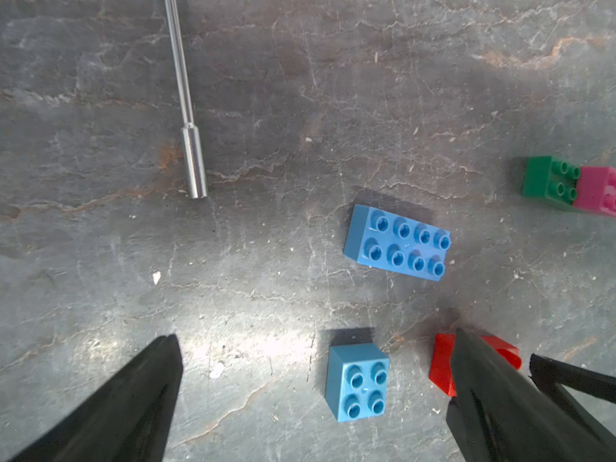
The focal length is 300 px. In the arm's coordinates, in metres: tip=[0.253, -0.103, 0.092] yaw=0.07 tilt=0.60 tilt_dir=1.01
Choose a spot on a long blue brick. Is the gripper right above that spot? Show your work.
Long blue brick: at (397, 244)
Going straight down, the gripper lands at: (258, 284)
Gap right in the picture ≈ 0.080 m
Gap up in the picture ≈ 0.019 m
Picture right, in the arm's axes = (cos(yaw), sin(yaw)) = (cos(0.07), sin(0.07)) = (0.998, 0.070)
Picture up, in the arm's axes = (-sin(yaw), cos(yaw)) = (-0.070, 0.998)
Move = gap right × picture right + gap up × picture up = 0.080 × (0.998, 0.070) + 0.019 × (-0.070, 0.998) = (0.079, 0.025) m
Target = tip + move = (0.253, -0.103) + (0.079, 0.025) = (0.332, -0.078) m
Distance to move = √(0.079² + 0.025²) = 0.083 m
Lined up (within 0.02 m)? 0.083 ≥ 0.02, so no
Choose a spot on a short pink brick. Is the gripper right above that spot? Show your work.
Short pink brick: at (604, 191)
Going straight down, the gripper lands at: (258, 284)
Gap right in the picture ≈ 0.251 m
Gap up in the picture ≈ 0.050 m
Picture right, in the arm's axes = (cos(yaw), sin(yaw)) = (cos(0.07), sin(0.07)) = (0.998, 0.070)
Picture up, in the arm's axes = (-sin(yaw), cos(yaw)) = (-0.070, 0.998)
Move = gap right × picture right + gap up × picture up = 0.251 × (0.998, 0.070) + 0.050 × (-0.070, 0.998) = (0.247, 0.067) m
Target = tip + move = (0.253, -0.103) + (0.247, 0.067) = (0.500, -0.036) m
Distance to move = √(0.247² + 0.067²) = 0.256 m
Lined up (within 0.02 m)? 0.256 ≥ 0.02, so no
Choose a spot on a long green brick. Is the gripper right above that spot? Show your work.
Long green brick: at (549, 182)
Going straight down, the gripper lands at: (258, 284)
Gap right in the picture ≈ 0.222 m
Gap up in the picture ≈ 0.056 m
Picture right, in the arm's axes = (cos(yaw), sin(yaw)) = (cos(0.07), sin(0.07)) = (0.998, 0.070)
Picture up, in the arm's axes = (-sin(yaw), cos(yaw)) = (-0.070, 0.998)
Move = gap right × picture right + gap up × picture up = 0.222 × (0.998, 0.070) + 0.056 × (-0.070, 0.998) = (0.218, 0.071) m
Target = tip + move = (0.253, -0.103) + (0.218, 0.071) = (0.471, -0.032) m
Distance to move = √(0.218² + 0.071²) = 0.229 m
Lined up (within 0.02 m)? 0.229 ≥ 0.02, so no
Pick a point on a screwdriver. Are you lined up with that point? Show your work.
Screwdriver: at (180, 68)
Going straight down, the gripper lands at: (258, 284)
Gap right in the picture ≈ -0.041 m
Gap up in the picture ≈ 0.105 m
Picture right, in the arm's axes = (cos(yaw), sin(yaw)) = (cos(0.07), sin(0.07)) = (0.998, 0.070)
Picture up, in the arm's axes = (-sin(yaw), cos(yaw)) = (-0.070, 0.998)
Move = gap right × picture right + gap up × picture up = -0.041 × (0.998, 0.070) + 0.105 × (-0.070, 0.998) = (-0.048, 0.102) m
Target = tip + move = (0.253, -0.103) + (-0.048, 0.102) = (0.205, -0.001) m
Distance to move = √((-0.048)² + 0.102²) = 0.113 m
Lined up (within 0.02 m)? 0.113 ≥ 0.02, so no
